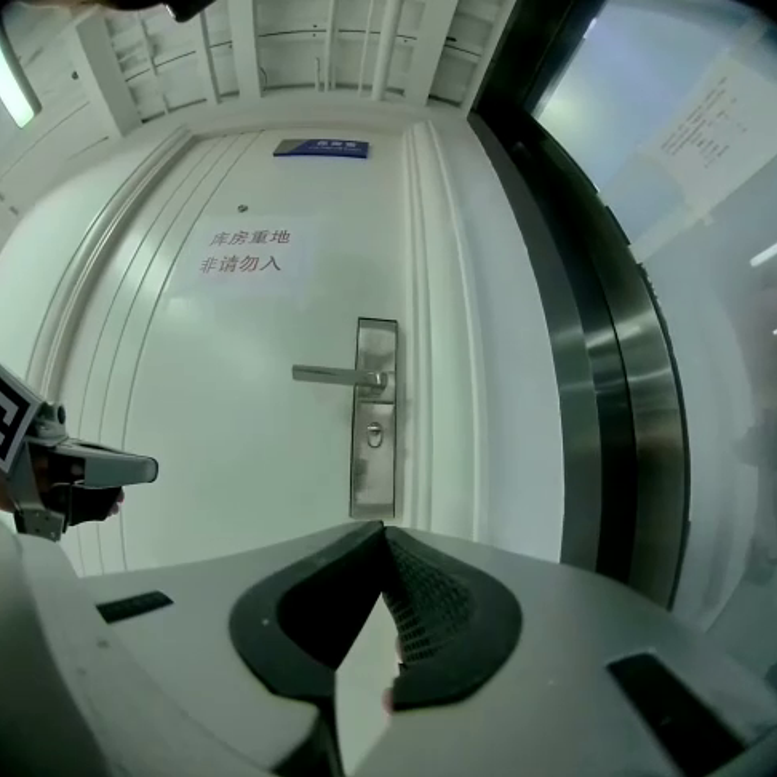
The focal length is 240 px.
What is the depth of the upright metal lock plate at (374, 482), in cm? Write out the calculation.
Physical size ≈ 6.7 cm
Opposite edges: (351, 418), (395, 419)
Size in pixels = √((395 - 351)² + (419 - 418)²) = 44 px
Depth = focal length × physical size / size in pixels = 240 × 6.7 / 44 = 36.5 cm
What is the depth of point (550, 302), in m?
0.439
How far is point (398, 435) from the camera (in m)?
0.374
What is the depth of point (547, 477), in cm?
37.8
